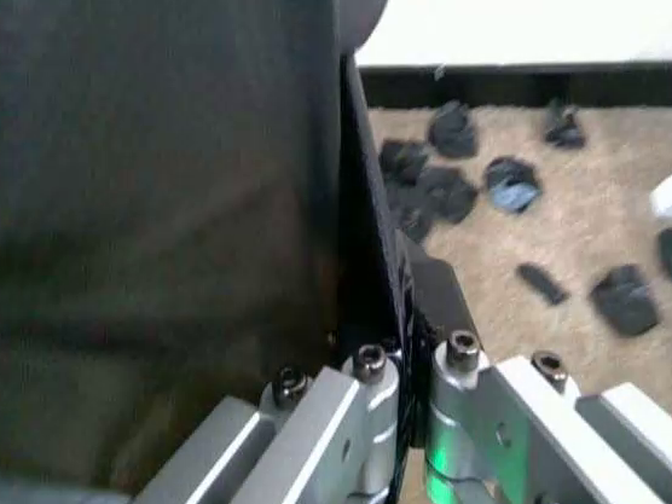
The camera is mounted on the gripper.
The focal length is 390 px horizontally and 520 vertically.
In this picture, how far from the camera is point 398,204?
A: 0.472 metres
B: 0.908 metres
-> A
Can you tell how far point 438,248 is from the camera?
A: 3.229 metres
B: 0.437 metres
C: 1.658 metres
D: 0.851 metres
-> B
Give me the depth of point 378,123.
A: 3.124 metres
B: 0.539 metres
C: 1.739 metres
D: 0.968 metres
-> B
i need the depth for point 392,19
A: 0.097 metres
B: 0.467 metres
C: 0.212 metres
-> B
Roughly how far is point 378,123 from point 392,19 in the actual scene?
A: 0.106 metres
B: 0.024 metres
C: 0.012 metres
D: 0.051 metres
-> A
